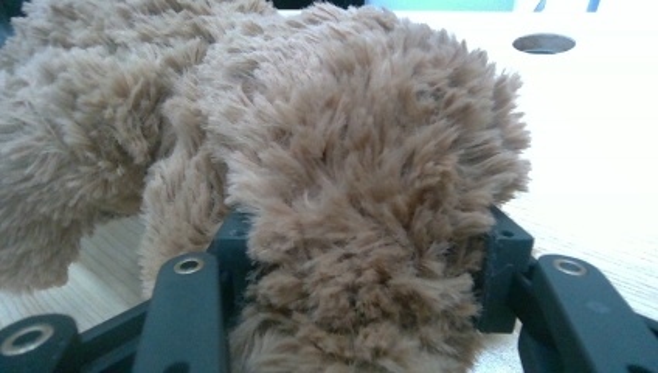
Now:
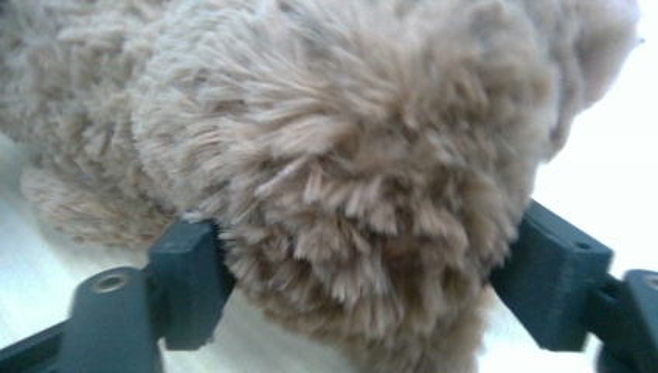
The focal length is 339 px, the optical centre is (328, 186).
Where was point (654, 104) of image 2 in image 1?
[581, 100]
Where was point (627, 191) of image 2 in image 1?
[560, 171]
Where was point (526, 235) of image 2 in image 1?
on the gripper
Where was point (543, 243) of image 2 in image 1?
on the gripper
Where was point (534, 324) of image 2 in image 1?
on the gripper
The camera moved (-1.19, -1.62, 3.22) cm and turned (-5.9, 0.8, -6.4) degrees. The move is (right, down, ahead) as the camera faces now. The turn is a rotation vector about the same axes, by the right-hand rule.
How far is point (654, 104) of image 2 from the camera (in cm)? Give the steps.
In image 1: (581, 100)
Lens distortion: small
Without the rotation = (581, 100) rotated by (5.9, -0.8, 6.4) degrees = (591, 92)
Parallax in x = 591 − 654 = -63 px
Pixels from centre = 591 − 328 = 263 px
Depth = (focal length × move right − pixels from centre × move ahead) ÷ parallax = (339 × (-1.19) − 263 × 3.22) ÷ (-63) = (-403.41 − 846.86) ÷ (-63) = -1250.27 ÷ (-63) = 19.8 cm
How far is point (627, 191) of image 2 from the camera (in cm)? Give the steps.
In image 1: (560, 171)
Lens distortion: small
Without the rotation = (560, 171) rotated by (5.9, -0.8, 6.4) degrees = (557, 162)
Parallax in x = 557 − 627 = -70 px
Pixels from centre = 557 − 328 = 229 px
Depth = (focal length × move right − pixels from centre × move ahead) ÷ parallax = (339 × (-1.19) − 229 × 3.22) ÷ (-70) = (-403.41 − 737.38) ÷ (-70) = -1140.79 ÷ (-70) = 16.3 cm
